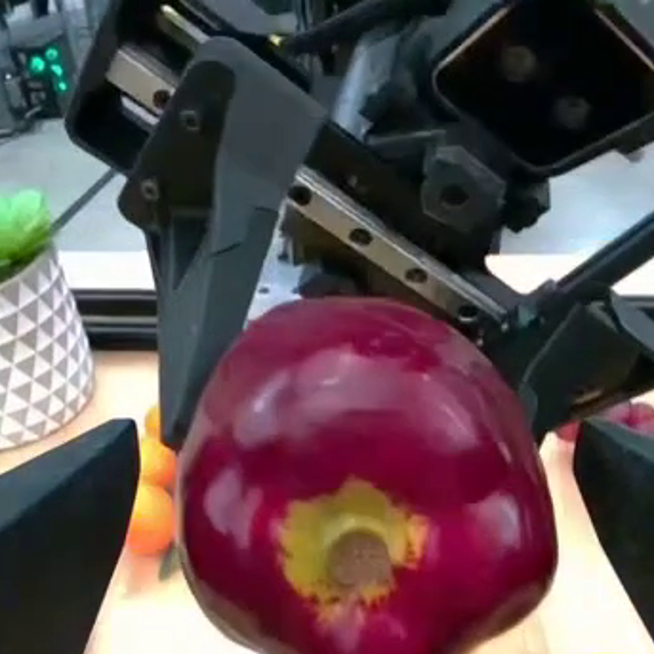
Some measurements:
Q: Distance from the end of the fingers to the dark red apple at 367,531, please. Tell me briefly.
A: Estimated at 34 millimeters.
